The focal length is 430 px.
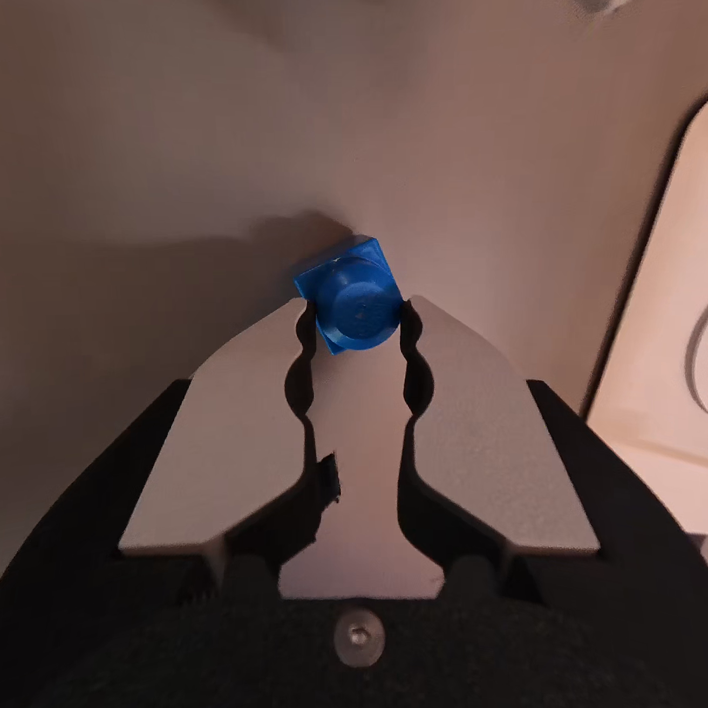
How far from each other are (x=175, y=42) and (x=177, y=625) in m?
0.184

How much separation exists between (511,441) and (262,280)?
0.442 feet

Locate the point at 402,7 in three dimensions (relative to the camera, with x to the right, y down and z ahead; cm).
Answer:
(1.9, -13.3, 16.0)

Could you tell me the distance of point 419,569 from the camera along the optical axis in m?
0.245

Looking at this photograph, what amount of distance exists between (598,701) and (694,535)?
0.291m

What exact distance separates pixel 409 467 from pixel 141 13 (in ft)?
0.598

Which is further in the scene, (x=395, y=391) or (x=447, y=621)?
(x=395, y=391)

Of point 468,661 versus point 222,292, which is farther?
point 222,292

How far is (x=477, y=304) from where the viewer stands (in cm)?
20.1

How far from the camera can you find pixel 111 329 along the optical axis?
185 mm

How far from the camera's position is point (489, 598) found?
0.189ft

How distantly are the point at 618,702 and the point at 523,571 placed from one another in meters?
0.018

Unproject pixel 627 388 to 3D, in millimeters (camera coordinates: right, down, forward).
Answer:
(139, 17, 220)

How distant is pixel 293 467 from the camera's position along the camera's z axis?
0.076 meters

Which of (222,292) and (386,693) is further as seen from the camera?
(222,292)

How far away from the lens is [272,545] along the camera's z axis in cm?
7.2

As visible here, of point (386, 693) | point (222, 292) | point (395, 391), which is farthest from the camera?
point (395, 391)

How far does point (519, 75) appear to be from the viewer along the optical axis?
0.565 feet

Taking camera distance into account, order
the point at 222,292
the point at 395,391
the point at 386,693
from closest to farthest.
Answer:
the point at 386,693
the point at 222,292
the point at 395,391

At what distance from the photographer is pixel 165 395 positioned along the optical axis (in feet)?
0.299

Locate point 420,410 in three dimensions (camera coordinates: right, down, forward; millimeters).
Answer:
(16, 13, 105)

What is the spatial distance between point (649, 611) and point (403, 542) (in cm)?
19.3

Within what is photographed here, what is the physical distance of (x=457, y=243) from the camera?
0.191m
